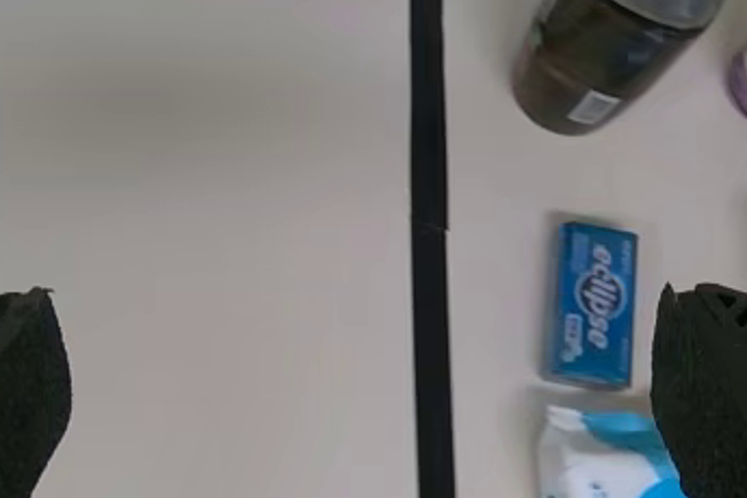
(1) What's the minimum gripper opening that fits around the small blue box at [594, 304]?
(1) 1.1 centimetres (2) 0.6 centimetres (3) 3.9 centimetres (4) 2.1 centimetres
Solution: 3
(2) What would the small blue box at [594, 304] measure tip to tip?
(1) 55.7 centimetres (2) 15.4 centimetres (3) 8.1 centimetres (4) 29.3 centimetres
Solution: 3
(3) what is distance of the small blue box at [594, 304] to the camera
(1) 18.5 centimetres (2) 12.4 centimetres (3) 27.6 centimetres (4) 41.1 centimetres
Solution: 4
